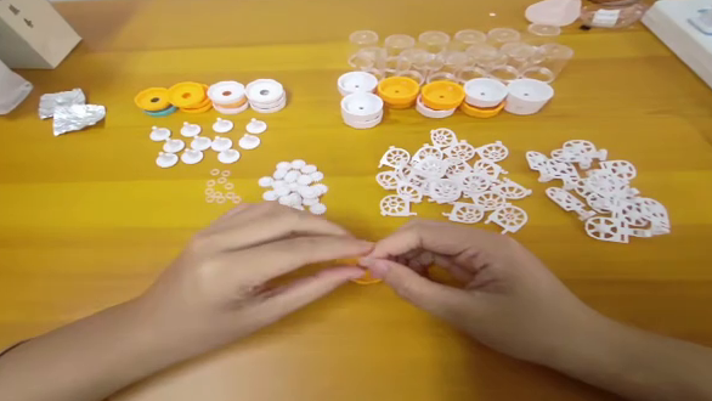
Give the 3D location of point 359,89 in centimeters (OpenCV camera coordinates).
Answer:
(0.4, -12.8, 32.1)

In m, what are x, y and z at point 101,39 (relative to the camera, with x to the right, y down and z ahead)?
(-0.296, -0.247, 0.378)

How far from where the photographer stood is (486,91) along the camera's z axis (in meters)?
0.322

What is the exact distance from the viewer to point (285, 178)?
29.1cm

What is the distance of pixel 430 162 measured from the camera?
29.3 centimetres

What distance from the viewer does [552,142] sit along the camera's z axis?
0.317 meters

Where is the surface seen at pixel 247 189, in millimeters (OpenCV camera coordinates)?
(-83, -11, 287)

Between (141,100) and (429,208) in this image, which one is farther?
(141,100)

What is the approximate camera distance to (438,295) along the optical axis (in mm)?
197

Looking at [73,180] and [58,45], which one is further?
[58,45]

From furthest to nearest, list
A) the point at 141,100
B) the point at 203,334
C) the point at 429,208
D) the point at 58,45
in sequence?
the point at 58,45
the point at 141,100
the point at 429,208
the point at 203,334

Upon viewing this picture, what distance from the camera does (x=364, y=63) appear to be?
349mm

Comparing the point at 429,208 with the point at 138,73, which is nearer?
the point at 429,208

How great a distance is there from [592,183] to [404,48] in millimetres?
205

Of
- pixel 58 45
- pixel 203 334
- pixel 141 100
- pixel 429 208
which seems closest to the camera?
pixel 203 334

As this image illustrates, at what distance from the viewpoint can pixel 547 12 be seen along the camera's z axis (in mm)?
406

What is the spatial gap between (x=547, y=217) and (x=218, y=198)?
0.231 m

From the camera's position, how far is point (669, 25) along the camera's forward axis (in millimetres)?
377

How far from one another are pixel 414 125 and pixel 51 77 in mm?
389

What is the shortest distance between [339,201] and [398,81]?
0.491ft

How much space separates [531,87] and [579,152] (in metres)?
0.080

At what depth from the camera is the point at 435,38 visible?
334 millimetres

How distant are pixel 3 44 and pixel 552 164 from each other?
0.520m
